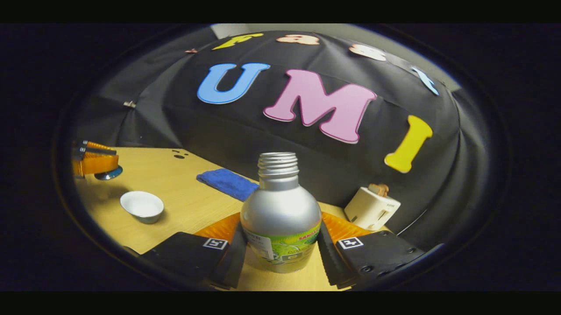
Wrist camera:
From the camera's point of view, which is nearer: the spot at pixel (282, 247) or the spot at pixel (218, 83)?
The spot at pixel (282, 247).
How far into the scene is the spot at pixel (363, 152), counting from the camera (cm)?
Around 47.7 centimeters.
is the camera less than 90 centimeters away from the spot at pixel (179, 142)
Yes.
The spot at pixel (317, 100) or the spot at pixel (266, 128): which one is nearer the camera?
The spot at pixel (317, 100).
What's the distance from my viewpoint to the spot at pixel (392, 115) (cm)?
Around 40.3 centimeters.
